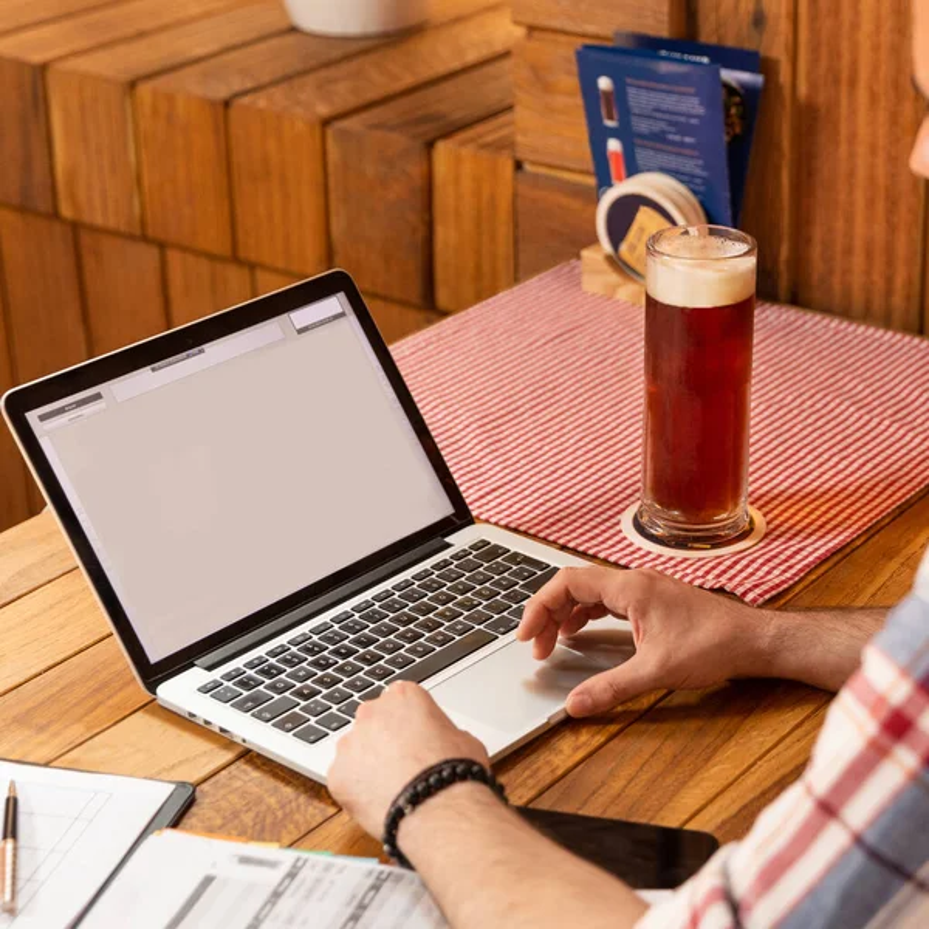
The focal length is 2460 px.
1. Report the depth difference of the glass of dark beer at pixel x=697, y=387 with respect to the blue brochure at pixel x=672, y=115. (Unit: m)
-0.36 metres.
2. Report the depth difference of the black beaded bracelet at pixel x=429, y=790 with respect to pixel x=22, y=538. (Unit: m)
-0.36 metres.
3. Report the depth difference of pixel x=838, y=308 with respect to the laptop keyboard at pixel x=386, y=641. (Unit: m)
0.54 metres.
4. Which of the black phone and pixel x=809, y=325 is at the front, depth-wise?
The black phone.
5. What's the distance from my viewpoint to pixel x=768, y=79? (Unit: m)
1.97 metres.
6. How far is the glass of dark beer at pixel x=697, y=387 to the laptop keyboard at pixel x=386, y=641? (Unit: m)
0.28 metres.
